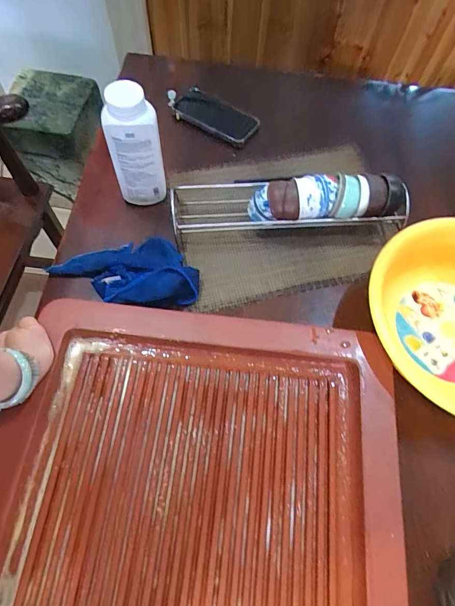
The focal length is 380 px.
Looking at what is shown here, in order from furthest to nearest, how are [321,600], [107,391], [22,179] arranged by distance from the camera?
[22,179]
[107,391]
[321,600]

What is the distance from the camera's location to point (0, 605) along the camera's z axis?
0.390 m

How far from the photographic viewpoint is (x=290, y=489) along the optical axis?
43.5 cm

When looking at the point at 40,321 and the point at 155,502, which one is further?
the point at 40,321

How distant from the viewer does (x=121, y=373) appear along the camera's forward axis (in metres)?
0.489

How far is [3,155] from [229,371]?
69.5 cm

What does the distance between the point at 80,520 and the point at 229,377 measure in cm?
23.2

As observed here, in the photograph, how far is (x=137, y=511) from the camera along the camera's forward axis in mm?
425

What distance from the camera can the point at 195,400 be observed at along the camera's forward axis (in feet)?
1.575

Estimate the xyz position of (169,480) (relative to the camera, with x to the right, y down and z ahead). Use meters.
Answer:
(-0.067, 0.205, 0.439)

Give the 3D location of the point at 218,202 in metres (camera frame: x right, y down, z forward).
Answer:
(-0.015, -0.166, 0.628)

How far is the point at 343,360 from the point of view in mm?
497

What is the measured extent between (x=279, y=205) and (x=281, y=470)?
0.362m

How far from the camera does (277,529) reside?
420 millimetres

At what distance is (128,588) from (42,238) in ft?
3.073

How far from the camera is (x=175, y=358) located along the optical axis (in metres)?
0.503

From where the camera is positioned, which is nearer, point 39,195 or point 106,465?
point 106,465

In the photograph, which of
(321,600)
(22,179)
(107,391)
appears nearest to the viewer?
(321,600)

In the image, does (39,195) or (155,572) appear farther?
(39,195)

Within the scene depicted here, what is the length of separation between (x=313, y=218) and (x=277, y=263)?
0.088m

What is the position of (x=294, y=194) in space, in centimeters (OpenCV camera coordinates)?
(10.2, -16.5, 57.8)

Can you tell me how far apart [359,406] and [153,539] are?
28.5cm

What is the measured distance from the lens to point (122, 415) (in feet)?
1.540
